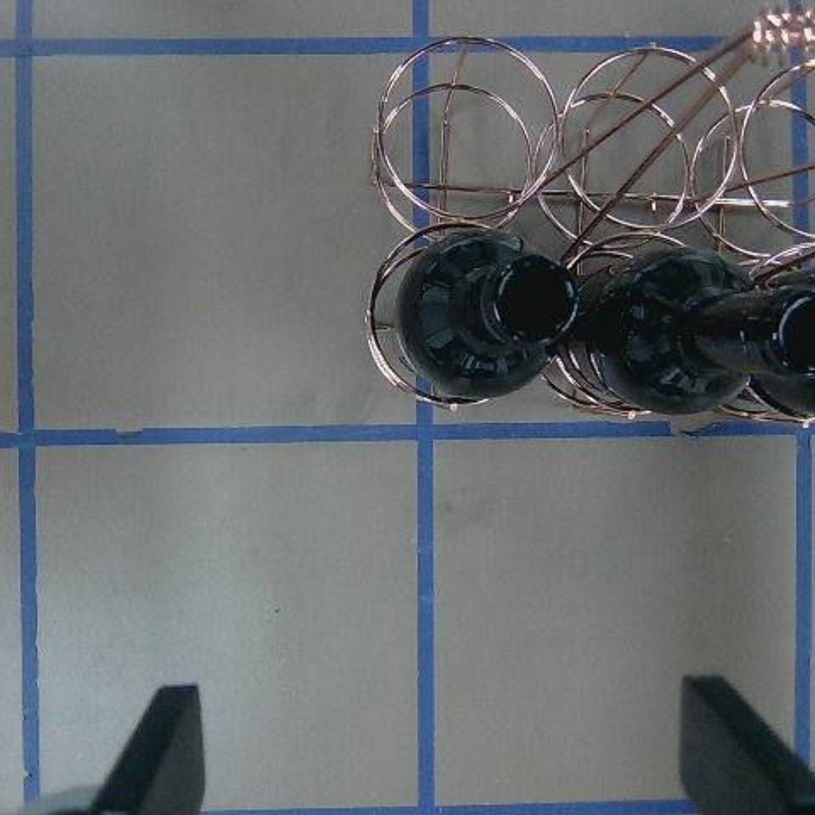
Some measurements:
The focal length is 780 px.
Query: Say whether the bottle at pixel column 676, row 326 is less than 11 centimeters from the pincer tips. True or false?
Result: false
